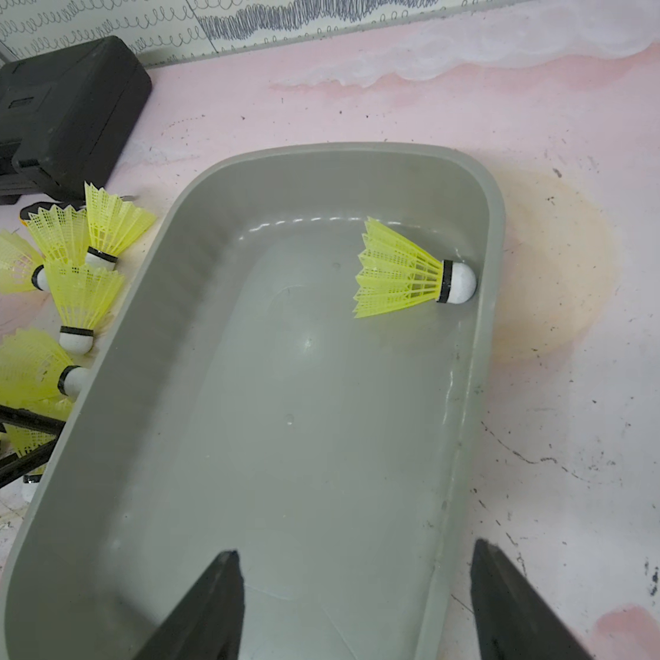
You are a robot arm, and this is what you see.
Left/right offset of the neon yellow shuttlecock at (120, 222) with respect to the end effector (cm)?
22.9 to the left

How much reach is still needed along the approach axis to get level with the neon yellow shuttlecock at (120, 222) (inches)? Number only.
12.9

